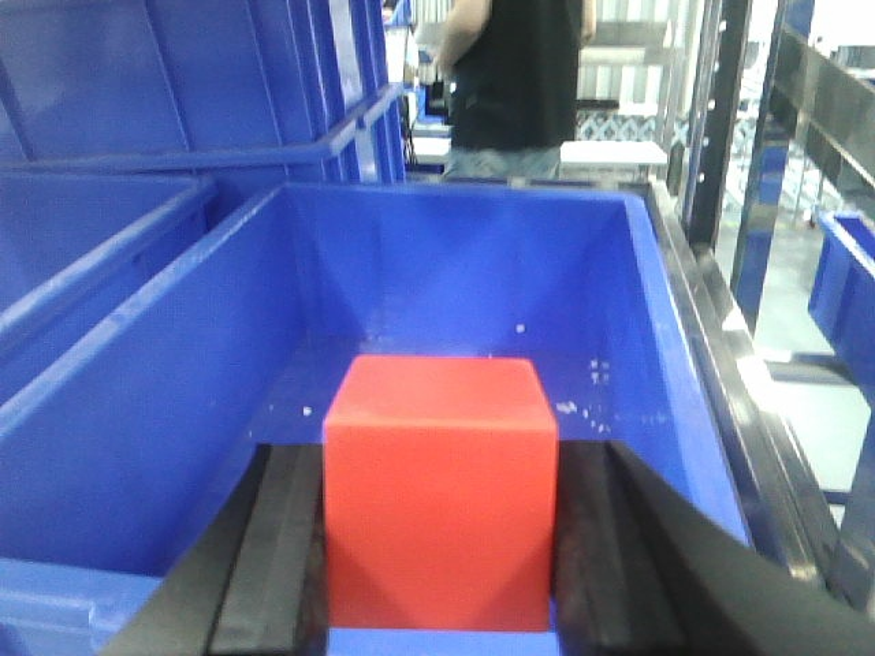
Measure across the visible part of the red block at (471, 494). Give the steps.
Physical span ~ 3.5 cm
Edges: (324, 491), (555, 496)
Span in the image = sqrt((555 - 324)**2 + (496 - 491)**2) = 231 px
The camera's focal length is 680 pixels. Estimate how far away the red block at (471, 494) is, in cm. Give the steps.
Depth = focal length * physical span / span in the image = 680 * 3.5 / 231 = 10.3 cm
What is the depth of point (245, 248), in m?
0.58
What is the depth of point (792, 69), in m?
0.87
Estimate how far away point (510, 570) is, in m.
0.11
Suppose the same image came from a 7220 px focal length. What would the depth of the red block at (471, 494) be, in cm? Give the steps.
Depth = focal length * physical span / span in the image = 7220 * 3.5 / 231 = 109.4 cm
